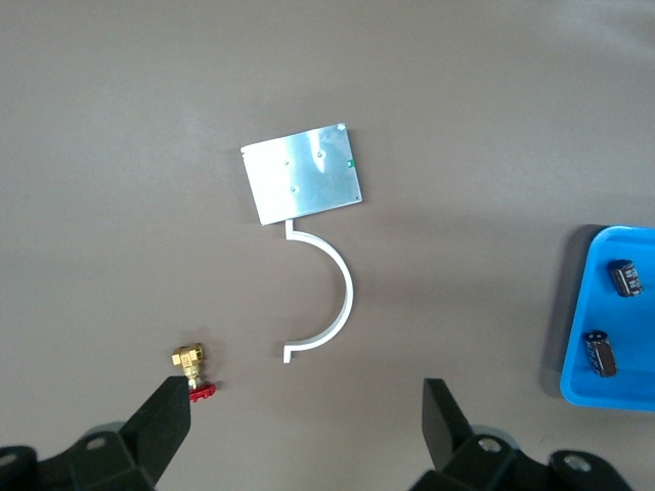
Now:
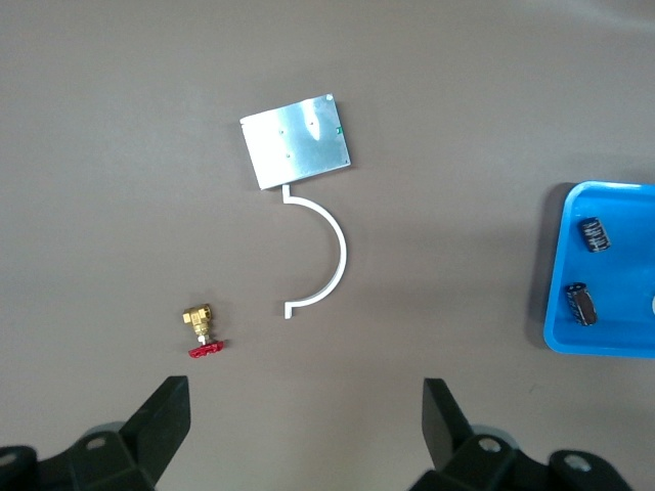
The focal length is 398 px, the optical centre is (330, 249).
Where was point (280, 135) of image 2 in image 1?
[285, 166]
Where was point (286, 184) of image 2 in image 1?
[289, 219]
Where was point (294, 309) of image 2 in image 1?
[293, 353]
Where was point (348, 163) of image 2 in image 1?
[359, 199]
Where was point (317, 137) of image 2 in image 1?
[326, 170]
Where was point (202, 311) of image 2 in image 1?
[193, 352]
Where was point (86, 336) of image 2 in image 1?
[64, 375]
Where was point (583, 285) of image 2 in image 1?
[604, 335]
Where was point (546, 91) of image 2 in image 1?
[574, 126]
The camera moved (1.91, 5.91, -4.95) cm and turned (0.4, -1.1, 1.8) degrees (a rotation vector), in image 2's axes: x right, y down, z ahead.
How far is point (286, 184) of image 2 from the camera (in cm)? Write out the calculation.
In image 1: (289, 219)
Lens distortion: small
Corrected for the turn = (289, 219) rotated by (-0.4, 1.1, -1.8) degrees = (296, 223)
Shift in y = 223 - 184 = 39 px
Pixels from centre = 223 - 249 = -26 px
Depth = (focal length * move down - pixels from centre * move ahead) / shift = (398 * 5.91 - (-26) * (-4.95)) / 39 = (2352.18 - 128.7) / 39 = 2223.48 / 39 = 57.0 cm
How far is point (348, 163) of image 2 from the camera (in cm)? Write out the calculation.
In image 1: (359, 199)
Lens distortion: small
Corrected for the turn = (359, 199) rotated by (-0.4, 1.1, -1.8) degrees = (365, 201)
Shift in y = 201 - 163 = 38 px
Pixels from centre = 201 - 249 = -48 px
Depth = (focal length * move down - pixels from centre * move ahead) / shift = (398 * 5.91 - (-48) * (-4.95)) / 38 = (2352.18 - 237.6) / 38 = 2114.58 / 38 = 55.6 cm
